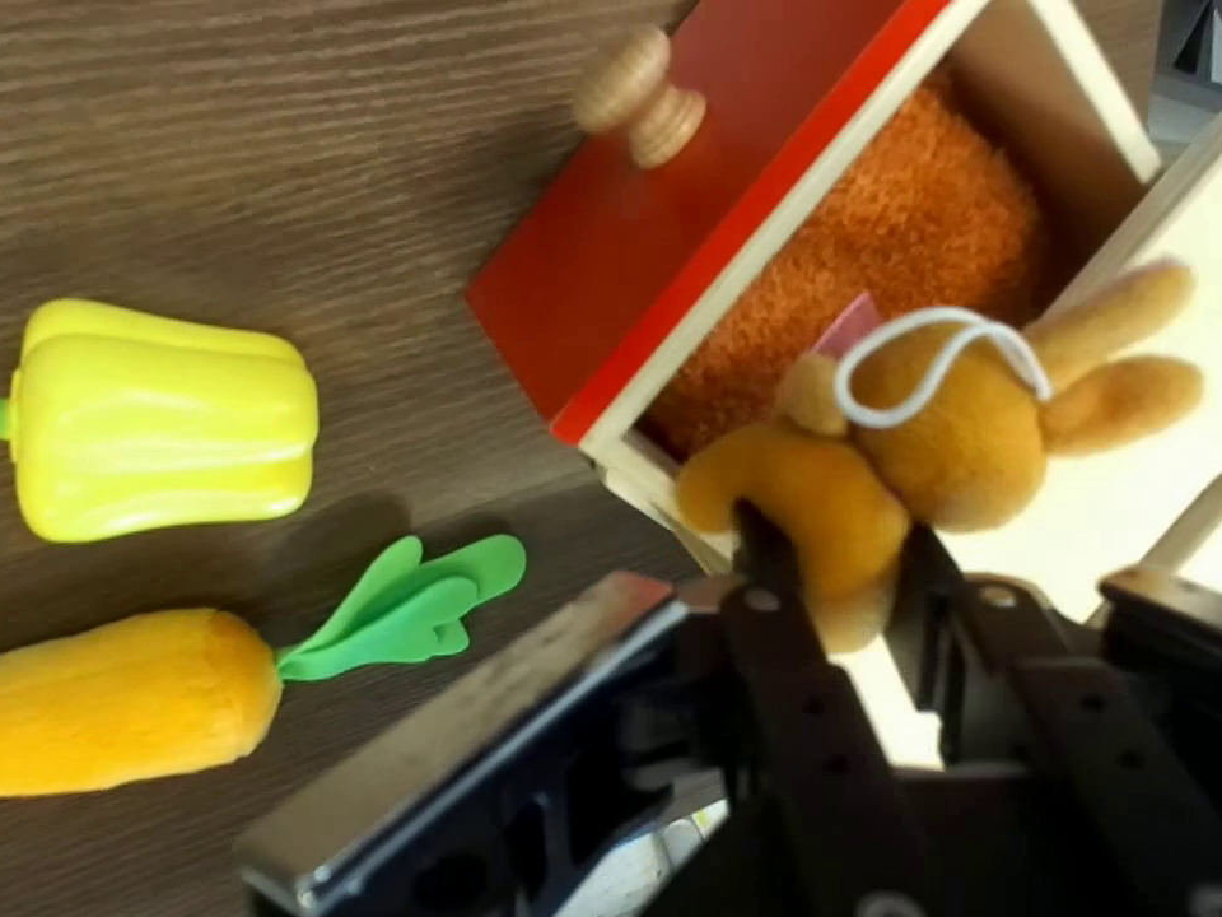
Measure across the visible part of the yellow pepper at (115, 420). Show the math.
Physical size ~ 5.0 cm
Edge pixels: (101, 302), (130, 533)
Apparent size = sqrt((130 - 101)**2 + (533 - 302)**2) = 233 px
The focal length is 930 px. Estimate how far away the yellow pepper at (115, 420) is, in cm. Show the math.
Depth = focal length * physical size / apparent size = 930 * 5.0 / 233 = 20.0 cm
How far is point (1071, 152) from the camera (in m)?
0.191
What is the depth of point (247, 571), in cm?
26.1
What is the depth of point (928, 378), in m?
0.148
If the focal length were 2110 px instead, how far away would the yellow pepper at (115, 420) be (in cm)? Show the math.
Depth = focal length * physical size / apparent size = 2110 * 5.0 / 233 = 45.3 cm
